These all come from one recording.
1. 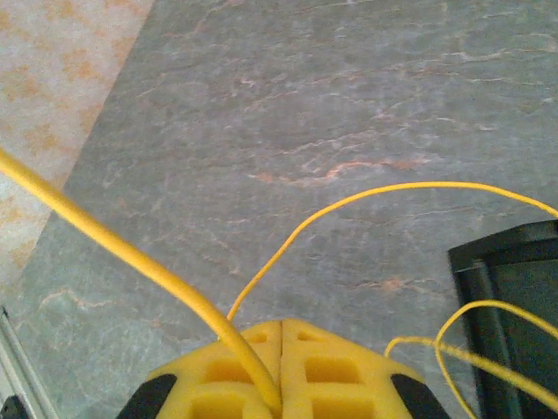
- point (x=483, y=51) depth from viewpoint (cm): 27.6
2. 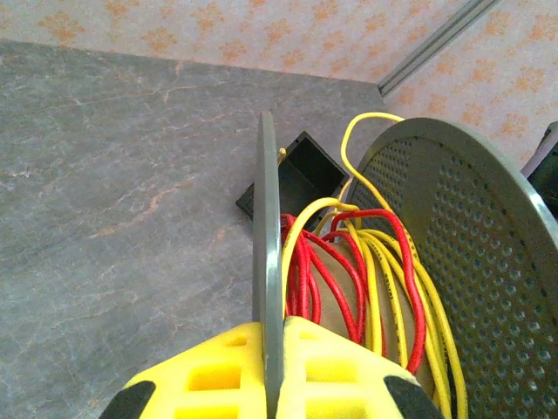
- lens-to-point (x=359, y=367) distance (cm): 6.7
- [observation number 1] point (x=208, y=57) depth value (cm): 45.7
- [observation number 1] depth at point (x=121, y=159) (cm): 50.9
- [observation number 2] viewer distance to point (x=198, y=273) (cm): 51.1
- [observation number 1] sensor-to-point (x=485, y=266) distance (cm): 20.5
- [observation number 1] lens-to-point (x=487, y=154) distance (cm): 25.8
